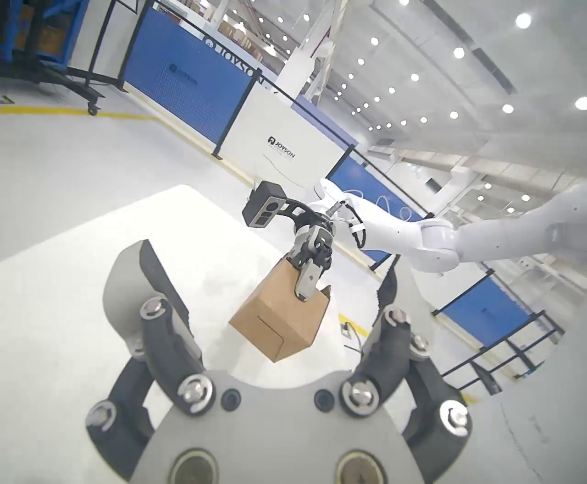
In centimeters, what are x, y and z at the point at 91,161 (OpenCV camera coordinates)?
(-127.0, -57.3, 140.8)

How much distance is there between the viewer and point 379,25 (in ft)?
12.308

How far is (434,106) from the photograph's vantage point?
4.590 meters

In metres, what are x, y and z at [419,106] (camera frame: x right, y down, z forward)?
(3.223, -3.248, 4.877)

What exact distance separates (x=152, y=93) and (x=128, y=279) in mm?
3769

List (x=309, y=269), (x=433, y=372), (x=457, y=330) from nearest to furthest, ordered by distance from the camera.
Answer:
(x=433, y=372), (x=309, y=269), (x=457, y=330)

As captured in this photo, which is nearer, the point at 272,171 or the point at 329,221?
the point at 329,221

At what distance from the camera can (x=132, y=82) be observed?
274.7 centimetres

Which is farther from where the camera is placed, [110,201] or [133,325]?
[110,201]

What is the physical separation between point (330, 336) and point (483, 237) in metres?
0.413

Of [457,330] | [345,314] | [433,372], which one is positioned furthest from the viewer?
[457,330]

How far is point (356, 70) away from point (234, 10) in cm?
289.3

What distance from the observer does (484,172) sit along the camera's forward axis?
449.4cm

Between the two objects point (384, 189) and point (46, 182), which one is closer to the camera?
point (46, 182)

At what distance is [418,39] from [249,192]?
4.104 meters

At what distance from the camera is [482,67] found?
10.400ft

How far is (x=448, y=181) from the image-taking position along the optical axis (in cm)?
518.6

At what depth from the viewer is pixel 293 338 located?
244mm

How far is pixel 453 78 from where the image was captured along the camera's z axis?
372.4 centimetres

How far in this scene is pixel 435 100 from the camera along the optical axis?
4441 mm

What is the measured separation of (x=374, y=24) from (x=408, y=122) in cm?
227.6

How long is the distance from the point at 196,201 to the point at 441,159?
21.137 feet

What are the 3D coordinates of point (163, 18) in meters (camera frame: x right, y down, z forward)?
(-1.390, -2.710, 2.370)
